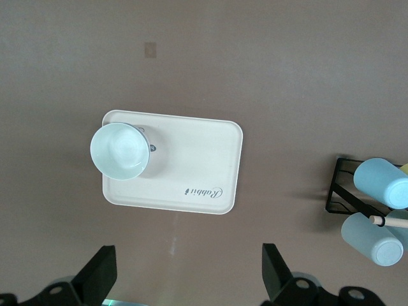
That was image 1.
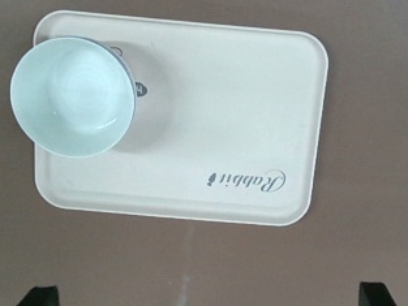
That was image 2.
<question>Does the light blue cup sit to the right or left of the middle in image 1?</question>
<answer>right</answer>
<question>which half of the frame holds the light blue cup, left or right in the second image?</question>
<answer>left</answer>
